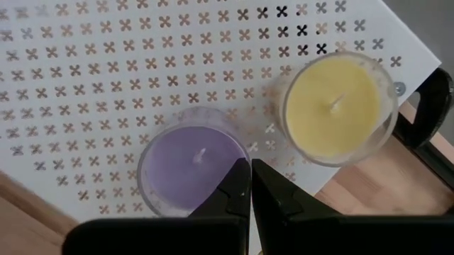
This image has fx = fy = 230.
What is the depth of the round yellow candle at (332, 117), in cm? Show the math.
Actual span ≈ 4.4 cm
Opposite edges: (332, 57), (332, 156)
Span in the image = 156 - 57 = 99 px
Distance from the camera = focal length · actual span / span in the image = 230 · 4.4 / 99 = 10.2 cm
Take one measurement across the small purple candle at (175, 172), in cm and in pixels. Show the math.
Actual span ≈ 6.2 cm
Opposite edges: (147, 201), (228, 120)
Span in the image = √((228 - 147)² + (201 - 120)²) = 115 px
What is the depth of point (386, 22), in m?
0.130
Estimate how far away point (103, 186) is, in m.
0.145
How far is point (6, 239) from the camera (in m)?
0.320
